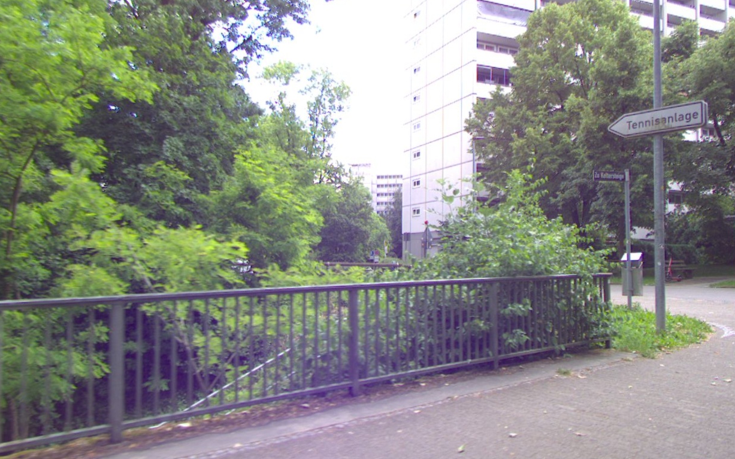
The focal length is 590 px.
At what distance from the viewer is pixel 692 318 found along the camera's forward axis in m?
10.2

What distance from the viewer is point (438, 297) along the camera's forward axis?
6.03 m

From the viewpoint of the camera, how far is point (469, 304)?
6836 mm

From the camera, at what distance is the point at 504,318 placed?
709 cm

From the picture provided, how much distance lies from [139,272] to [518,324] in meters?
4.32

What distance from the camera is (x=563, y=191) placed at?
31.0 metres

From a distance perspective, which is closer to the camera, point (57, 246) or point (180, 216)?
point (57, 246)

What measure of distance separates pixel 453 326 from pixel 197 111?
11514 mm

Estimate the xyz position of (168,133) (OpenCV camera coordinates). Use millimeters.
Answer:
(-4935, -2283, 14591)

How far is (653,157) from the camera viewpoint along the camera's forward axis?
28.3 m

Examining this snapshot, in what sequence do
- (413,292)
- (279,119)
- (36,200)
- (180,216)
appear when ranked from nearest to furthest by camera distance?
(413,292)
(36,200)
(180,216)
(279,119)

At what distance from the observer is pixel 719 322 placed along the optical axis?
10.3m

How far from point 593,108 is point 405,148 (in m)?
28.6

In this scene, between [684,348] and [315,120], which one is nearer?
[684,348]

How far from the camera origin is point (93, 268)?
5.64 m

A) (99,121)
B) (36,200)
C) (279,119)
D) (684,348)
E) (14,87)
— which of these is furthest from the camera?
(279,119)

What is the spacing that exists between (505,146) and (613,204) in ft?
40.9

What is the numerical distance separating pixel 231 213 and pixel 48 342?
5.04 meters

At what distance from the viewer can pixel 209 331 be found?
40.7 feet

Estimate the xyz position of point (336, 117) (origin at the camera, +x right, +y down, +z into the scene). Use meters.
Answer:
(-2.34, -8.08, 44.66)

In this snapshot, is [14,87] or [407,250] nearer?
[407,250]

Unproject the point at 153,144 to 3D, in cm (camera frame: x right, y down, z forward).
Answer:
(-530, -202, 1452)

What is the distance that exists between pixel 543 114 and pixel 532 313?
30.7 metres
